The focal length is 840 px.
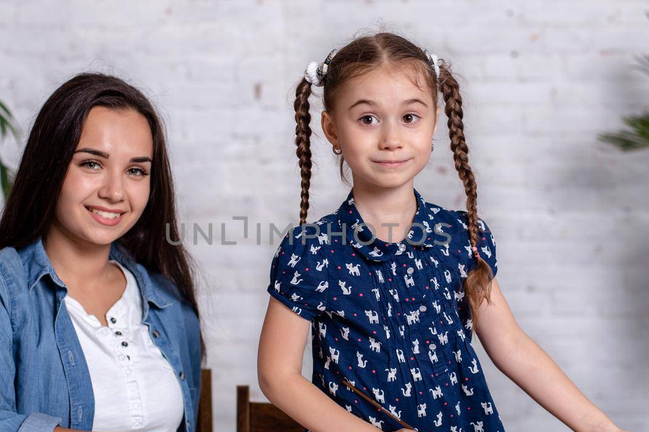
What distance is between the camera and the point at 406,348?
132 centimetres

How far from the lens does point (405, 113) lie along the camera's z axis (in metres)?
1.26

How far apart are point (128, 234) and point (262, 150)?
970 millimetres

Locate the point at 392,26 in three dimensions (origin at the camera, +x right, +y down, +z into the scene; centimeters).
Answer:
(19, -53, 237)

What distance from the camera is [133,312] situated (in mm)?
1451

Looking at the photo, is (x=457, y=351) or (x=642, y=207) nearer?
(x=457, y=351)

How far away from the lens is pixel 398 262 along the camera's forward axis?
1.35 m

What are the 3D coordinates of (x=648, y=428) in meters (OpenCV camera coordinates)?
(1.00, 0.66, 2.59)

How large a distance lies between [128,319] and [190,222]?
1.03 m

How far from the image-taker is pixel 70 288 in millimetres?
1391

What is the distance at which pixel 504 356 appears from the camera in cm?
135

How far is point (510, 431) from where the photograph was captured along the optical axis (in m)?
2.58

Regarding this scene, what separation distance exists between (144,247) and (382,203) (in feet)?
1.54

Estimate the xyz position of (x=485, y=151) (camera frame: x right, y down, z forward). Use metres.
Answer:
(0.48, -0.19, 2.50)

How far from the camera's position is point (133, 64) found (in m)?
2.40

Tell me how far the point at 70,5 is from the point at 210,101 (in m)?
0.48

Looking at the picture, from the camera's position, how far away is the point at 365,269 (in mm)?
1330

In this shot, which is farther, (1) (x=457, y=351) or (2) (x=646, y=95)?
(2) (x=646, y=95)

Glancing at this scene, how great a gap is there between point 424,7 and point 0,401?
69.2 inches

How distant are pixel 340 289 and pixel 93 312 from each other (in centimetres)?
43

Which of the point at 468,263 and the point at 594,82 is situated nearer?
the point at 468,263
